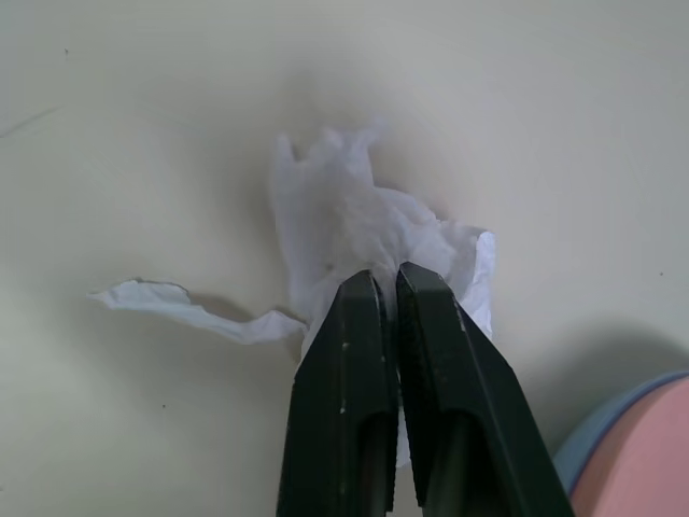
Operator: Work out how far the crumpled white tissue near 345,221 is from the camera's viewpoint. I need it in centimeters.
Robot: 11.5
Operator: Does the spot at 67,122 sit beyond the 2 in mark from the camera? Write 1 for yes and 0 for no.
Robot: 1
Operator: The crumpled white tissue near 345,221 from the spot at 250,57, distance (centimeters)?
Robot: 6.0
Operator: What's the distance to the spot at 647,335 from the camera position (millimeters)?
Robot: 186
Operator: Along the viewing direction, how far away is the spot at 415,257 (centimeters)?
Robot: 10.4
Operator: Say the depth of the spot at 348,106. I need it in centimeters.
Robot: 13.8
